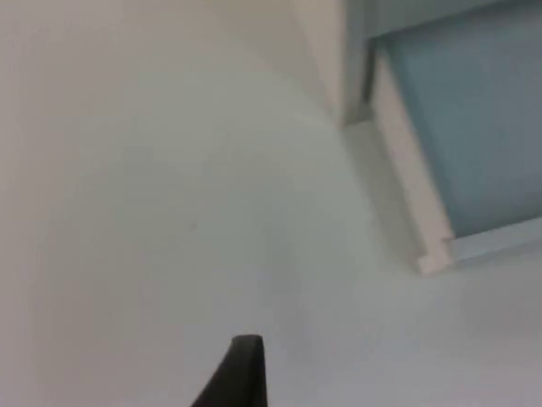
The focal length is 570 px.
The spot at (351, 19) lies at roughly 30 cm from the camera.
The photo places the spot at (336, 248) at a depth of 39 cm.
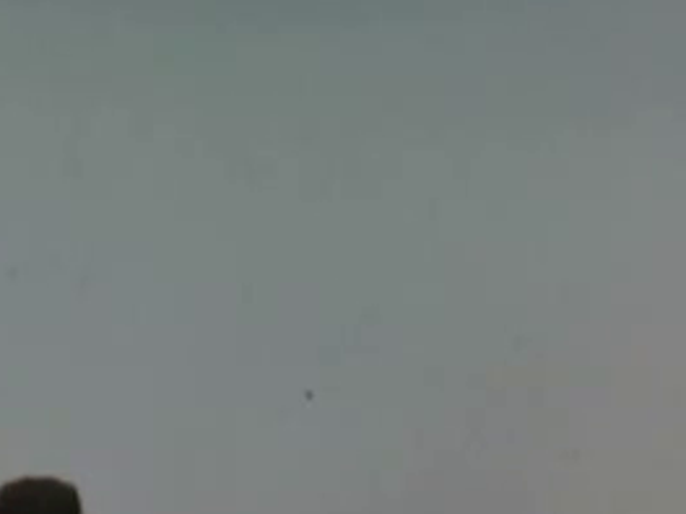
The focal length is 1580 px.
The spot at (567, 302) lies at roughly 48 cm from the camera.
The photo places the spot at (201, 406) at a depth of 45 cm.
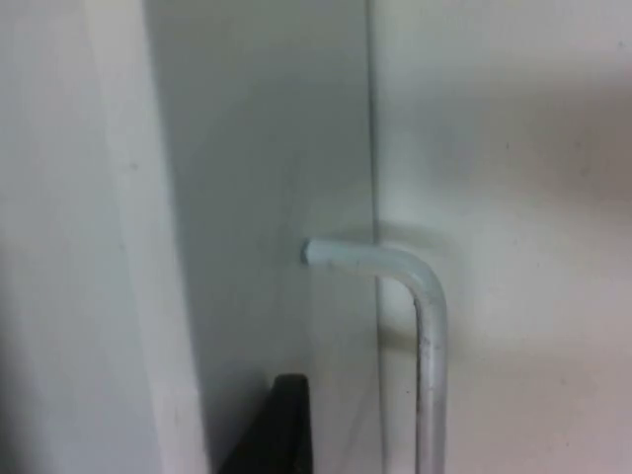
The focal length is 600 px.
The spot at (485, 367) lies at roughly 16 cm from the camera.
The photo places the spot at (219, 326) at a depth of 10 cm.
